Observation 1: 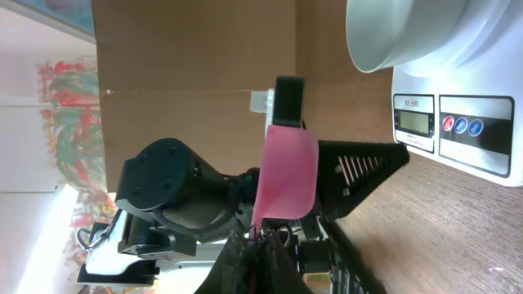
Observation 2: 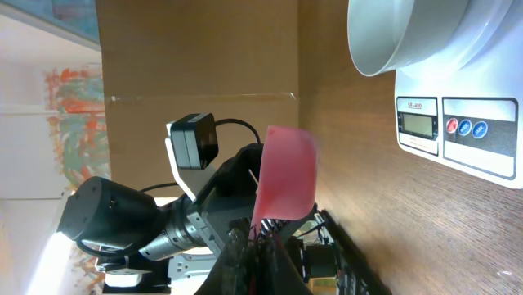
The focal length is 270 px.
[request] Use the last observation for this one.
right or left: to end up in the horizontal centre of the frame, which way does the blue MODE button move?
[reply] left
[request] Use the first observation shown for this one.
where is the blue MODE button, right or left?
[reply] right
